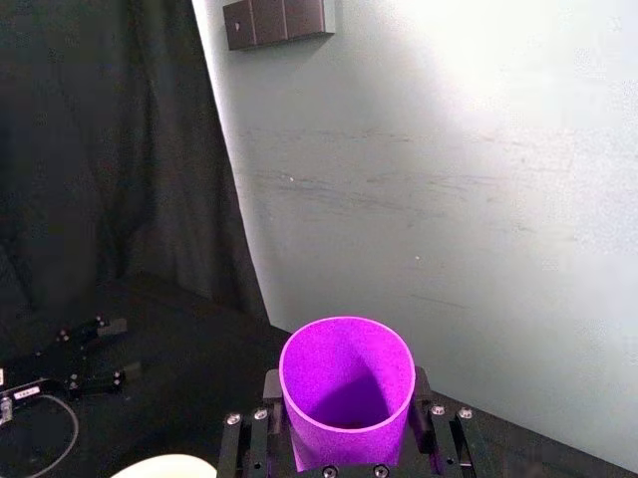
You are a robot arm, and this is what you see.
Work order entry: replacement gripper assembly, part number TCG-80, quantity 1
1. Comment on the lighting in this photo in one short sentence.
The pale wall is brightly lit toward the upper right, while the left side is quite dark.
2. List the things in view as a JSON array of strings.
["purple cup", "black gripper fingers", "black robotic gripper at the left", "grey cable", "dark curtain", "pale scuffed wall", "dark panel on the wall", "pale rounded object at the bottom edge", "black surface"]
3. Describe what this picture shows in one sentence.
A black gripper holds a bright purple cup above a black surface, with a dark curtain and a scuffed pale wall behind it and another black robotic gripper at the left.
4. Looking at this photo, what's the depth of the point at [348, 64]? Reply in plain English.
I'd estimate 741 millimetres.
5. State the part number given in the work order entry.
TCG-80
